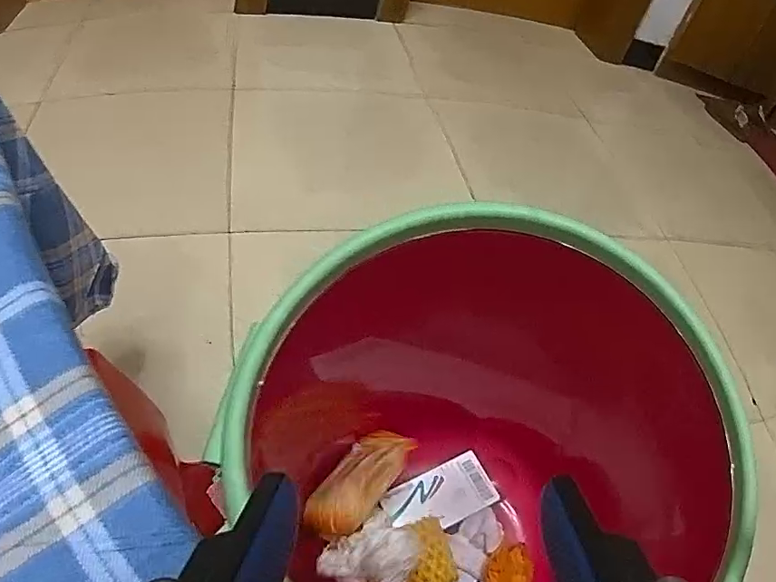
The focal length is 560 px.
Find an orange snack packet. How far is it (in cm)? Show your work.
Location: (356, 482)
Opposite edges: (337, 465), (380, 502)
Apparent span = sqrt((380 - 337)^2 + (502 - 465)^2) = 57 px
Real span: about 4.1 cm
Depth = focal length * real span / apparent span = 560 * 4.1 / 57 = 40.3 cm
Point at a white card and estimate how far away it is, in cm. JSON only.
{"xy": [447, 489], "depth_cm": 43.4}
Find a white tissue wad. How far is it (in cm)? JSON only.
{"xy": [378, 548], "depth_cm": 34.2}
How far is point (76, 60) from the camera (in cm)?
112.9
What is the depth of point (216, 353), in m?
0.795
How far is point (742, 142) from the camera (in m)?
1.848
